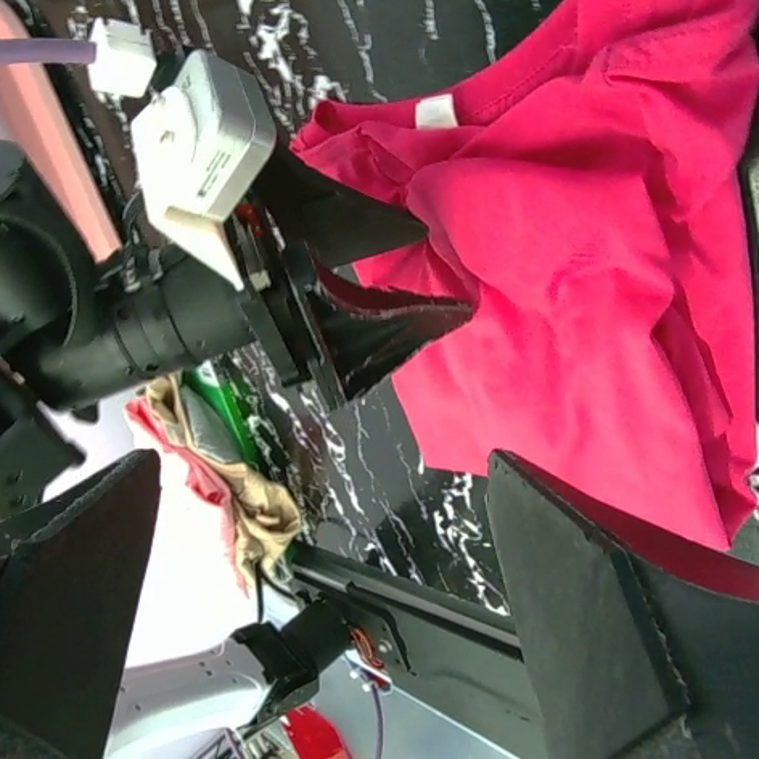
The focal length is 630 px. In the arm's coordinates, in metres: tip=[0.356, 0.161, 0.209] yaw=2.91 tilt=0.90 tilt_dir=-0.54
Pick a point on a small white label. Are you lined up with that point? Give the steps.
Small white label: at (436, 111)
Going straight down, the gripper lands at: (666, 257)
Gap right in the picture ≈ -0.128 m
Gap up in the picture ≈ 0.028 m
Picture right, in the arm's axes = (cos(yaw), sin(yaw)) = (cos(2.91), sin(2.91)) = (-0.973, 0.230)
Picture up, in the arm's axes = (-sin(yaw), cos(yaw)) = (-0.230, -0.973)
Move = gap right × picture right + gap up × picture up = -0.128 × (-0.973, 0.230) + 0.028 × (-0.230, -0.973) = (0.118, -0.057) m
Target = tip + move = (0.356, 0.161) + (0.118, -0.057) = (0.474, 0.104) m
Distance to move = √(0.118² + (-0.057)²) = 0.131 m
Lined up (within 0.02 m)? 0.131 ≥ 0.02, so no
